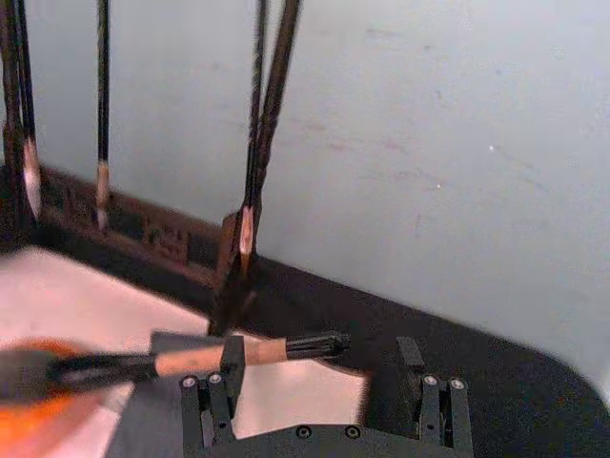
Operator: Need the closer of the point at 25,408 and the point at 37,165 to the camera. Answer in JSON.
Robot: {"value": "point at 25,408"}
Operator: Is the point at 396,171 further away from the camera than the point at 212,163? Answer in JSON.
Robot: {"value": false}
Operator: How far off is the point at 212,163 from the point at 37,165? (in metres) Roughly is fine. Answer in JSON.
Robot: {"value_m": 0.19}
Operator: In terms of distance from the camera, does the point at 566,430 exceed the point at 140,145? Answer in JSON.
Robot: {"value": false}
